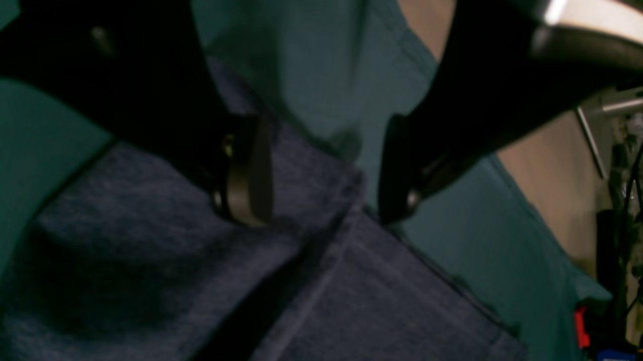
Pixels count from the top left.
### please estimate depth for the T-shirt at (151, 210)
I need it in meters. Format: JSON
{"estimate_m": 0.120}

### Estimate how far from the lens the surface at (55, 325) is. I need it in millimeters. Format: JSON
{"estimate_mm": 97}

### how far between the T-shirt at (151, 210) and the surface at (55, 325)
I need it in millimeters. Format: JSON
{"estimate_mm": 52}

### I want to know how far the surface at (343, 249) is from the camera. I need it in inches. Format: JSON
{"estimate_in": 6.3}

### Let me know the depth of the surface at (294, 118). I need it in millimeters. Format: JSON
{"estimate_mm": 168}

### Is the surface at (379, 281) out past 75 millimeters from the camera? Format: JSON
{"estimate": true}

